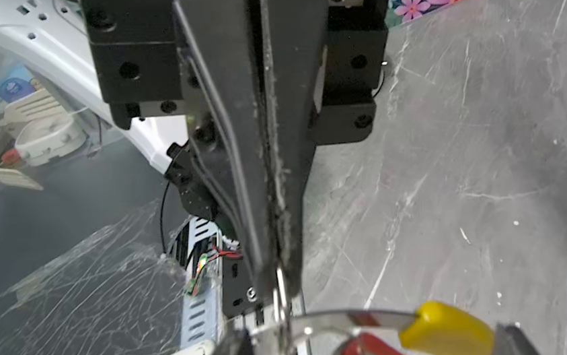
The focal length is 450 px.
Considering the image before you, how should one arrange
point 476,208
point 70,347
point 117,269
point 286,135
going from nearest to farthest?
point 286,135 → point 476,208 → point 70,347 → point 117,269

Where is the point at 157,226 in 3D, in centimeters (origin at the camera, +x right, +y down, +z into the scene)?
(-14.8, 5.1, 62.1)

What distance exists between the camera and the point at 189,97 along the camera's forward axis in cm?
15.5

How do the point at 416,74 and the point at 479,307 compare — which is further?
the point at 416,74

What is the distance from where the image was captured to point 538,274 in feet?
1.278

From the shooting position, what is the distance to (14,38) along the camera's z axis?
0.405m

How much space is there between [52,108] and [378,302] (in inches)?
24.31

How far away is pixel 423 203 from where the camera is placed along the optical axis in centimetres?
48.0

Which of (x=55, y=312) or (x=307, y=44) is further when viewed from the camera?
(x=55, y=312)

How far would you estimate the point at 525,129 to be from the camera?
1.553 ft

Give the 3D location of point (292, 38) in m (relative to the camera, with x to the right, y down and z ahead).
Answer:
(0.003, -0.038, 0.130)

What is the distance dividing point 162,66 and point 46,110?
731 mm

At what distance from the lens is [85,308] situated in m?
0.592

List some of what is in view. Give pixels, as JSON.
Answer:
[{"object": "keyring", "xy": [448, 331]}]

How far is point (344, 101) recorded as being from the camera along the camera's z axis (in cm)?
17.9

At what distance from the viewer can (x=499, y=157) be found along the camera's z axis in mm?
468

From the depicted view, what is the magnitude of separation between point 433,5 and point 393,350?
74.5 centimetres

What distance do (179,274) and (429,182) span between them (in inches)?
11.58
